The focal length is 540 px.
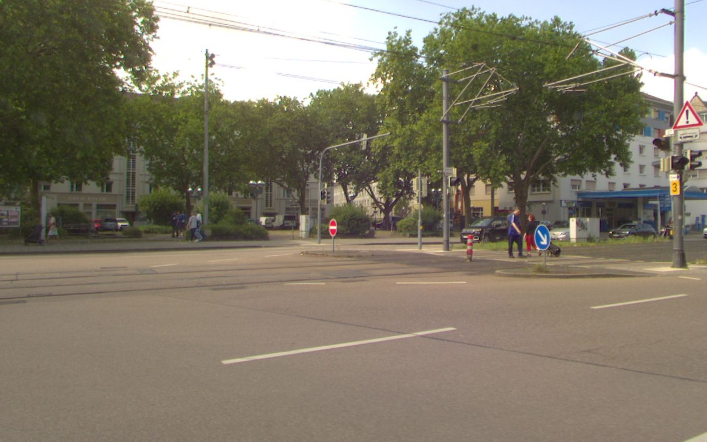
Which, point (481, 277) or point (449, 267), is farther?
point (449, 267)

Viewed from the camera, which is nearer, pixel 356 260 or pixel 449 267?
pixel 449 267

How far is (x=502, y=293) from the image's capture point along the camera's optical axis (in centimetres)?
1032

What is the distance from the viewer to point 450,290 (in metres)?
10.5

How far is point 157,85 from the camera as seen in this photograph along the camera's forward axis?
211ft

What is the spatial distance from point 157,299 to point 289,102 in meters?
61.9

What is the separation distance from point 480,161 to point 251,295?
37.4 metres

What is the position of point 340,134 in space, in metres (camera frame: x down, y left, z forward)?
(-10.47, 1.58, 67.36)

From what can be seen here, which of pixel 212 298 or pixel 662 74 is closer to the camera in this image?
pixel 212 298

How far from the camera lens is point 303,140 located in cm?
6918

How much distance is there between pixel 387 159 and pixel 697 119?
54.9 m

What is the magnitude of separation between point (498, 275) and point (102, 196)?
77.1 meters

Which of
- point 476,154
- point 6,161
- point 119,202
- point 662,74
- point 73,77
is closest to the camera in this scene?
point 662,74

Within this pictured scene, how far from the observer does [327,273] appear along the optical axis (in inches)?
532

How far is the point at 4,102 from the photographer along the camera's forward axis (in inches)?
1060

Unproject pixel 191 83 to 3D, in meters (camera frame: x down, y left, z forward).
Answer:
(-15.61, 19.14, 64.17)

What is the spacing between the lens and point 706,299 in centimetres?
998

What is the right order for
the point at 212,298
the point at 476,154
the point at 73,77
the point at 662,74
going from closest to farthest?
the point at 212,298
the point at 662,74
the point at 73,77
the point at 476,154

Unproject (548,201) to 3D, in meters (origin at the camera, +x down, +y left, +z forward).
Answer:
(-2.47, -25.50, 69.46)

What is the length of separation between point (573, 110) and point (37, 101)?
45.9m

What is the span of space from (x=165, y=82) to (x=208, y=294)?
193 feet

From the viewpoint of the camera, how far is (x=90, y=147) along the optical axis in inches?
1139

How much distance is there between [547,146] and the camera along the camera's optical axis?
4616 centimetres
